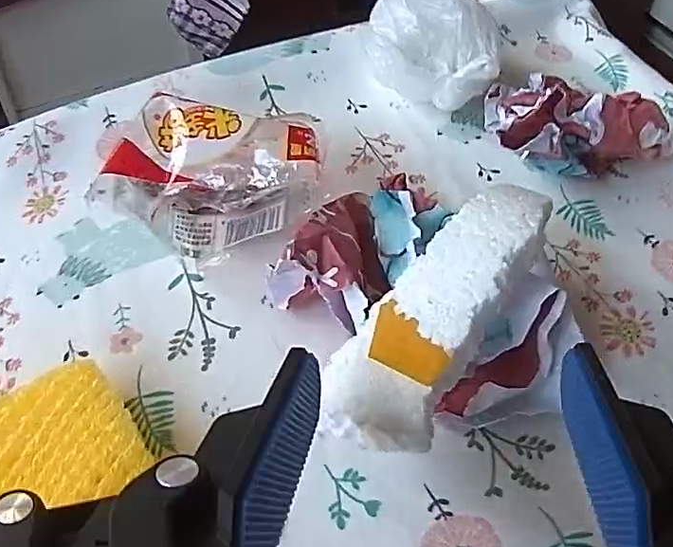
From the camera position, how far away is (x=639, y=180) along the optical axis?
8.98 inches

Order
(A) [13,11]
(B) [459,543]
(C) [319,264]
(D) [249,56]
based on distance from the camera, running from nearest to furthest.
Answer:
(B) [459,543], (C) [319,264], (D) [249,56], (A) [13,11]

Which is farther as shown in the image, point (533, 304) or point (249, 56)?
point (249, 56)

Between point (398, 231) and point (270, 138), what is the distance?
0.166ft

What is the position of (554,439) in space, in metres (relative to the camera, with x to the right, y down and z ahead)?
(0.064, 0.051, 0.163)

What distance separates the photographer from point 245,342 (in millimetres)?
189

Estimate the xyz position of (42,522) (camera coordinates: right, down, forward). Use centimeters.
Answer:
(-4.6, 3.8, 7.5)

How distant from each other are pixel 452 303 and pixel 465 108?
145 millimetres

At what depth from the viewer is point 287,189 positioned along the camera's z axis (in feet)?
0.60

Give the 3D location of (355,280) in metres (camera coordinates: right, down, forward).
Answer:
(0.006, 0.002, 0.170)

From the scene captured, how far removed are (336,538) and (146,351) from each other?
86mm

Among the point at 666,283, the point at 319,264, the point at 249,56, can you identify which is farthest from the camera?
the point at 249,56

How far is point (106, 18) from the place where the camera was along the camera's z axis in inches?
32.79

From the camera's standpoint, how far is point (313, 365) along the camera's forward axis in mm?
123

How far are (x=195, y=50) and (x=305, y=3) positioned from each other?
21.3 cm

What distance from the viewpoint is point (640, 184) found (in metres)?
0.23

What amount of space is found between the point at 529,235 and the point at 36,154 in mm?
217

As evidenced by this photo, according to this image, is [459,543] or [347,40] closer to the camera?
[459,543]

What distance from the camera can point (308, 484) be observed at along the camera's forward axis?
0.523ft

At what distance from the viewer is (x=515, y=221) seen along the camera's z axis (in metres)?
0.16

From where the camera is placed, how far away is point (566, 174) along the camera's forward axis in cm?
23.2

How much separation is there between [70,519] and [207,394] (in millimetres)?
97

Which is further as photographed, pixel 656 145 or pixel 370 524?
pixel 656 145
